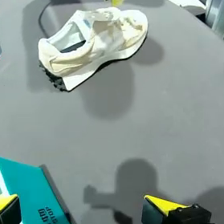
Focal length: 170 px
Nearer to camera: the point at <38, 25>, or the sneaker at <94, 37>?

The closer one is the sneaker at <94, 37>.

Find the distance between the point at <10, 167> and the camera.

Maybe 188 mm.

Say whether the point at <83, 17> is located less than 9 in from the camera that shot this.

No.

